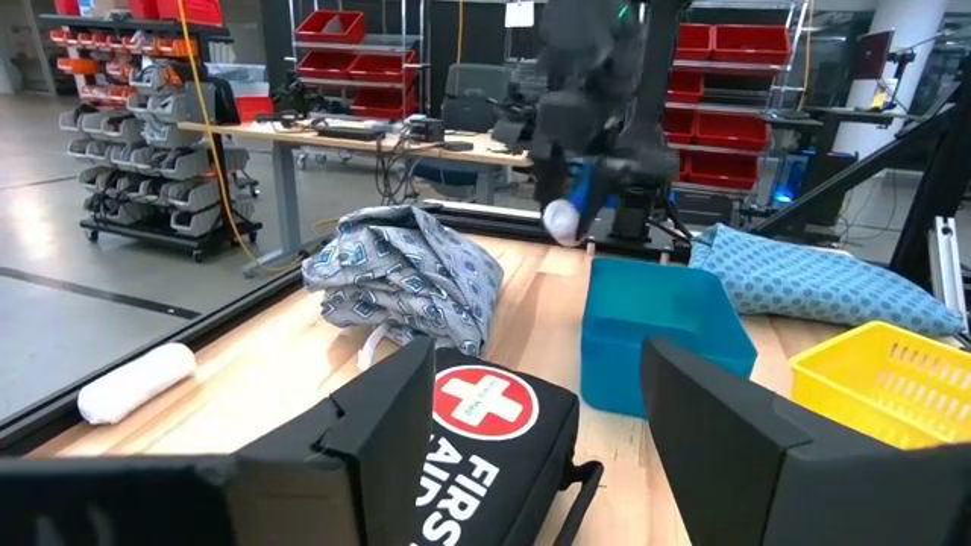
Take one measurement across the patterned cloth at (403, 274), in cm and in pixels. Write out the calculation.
Real size ≈ 16.9 cm
Edges: (322, 251), (495, 300)
Apparent size = √((495 - 322)² + (300 - 251)²) = 180 px
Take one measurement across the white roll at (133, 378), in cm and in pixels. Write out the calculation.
Real size ≈ 3.1 cm
Edges: (126, 365), (146, 400)
Apparent size = √((146 - 126)² + (400 - 365)²) = 40 px
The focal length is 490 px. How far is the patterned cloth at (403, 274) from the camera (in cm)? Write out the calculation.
Depth = focal length × real size / apparent size = 490 × 16.9 / 180 = 46.0 cm
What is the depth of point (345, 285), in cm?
42.6
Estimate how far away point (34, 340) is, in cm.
190.5
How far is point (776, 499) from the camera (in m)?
0.06
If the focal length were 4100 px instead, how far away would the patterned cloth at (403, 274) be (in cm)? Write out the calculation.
Depth = focal length × real size / apparent size = 4100 × 16.9 / 180 = 384.9 cm
